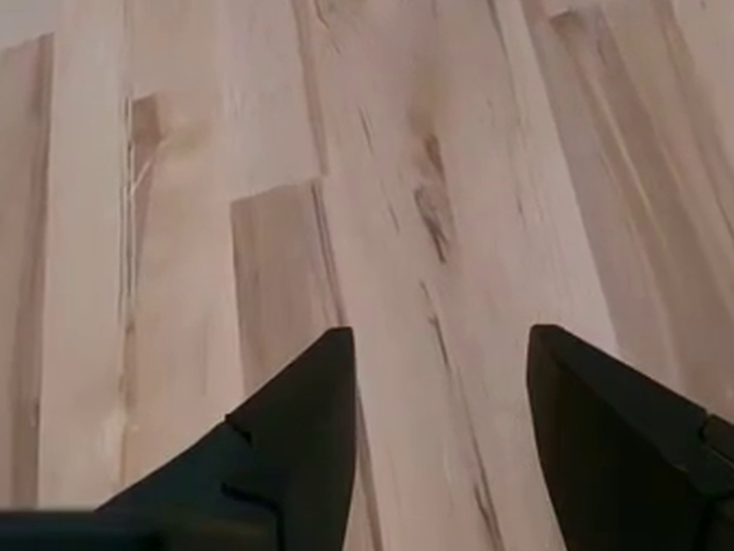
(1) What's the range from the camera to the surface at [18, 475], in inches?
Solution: About 11.2 inches.
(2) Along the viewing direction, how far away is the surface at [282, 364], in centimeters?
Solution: That's 26.4 centimeters.
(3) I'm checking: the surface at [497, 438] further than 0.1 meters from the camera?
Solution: yes
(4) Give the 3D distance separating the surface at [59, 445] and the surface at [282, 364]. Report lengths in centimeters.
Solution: Approximately 9.6 centimeters.
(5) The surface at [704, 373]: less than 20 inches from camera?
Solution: yes
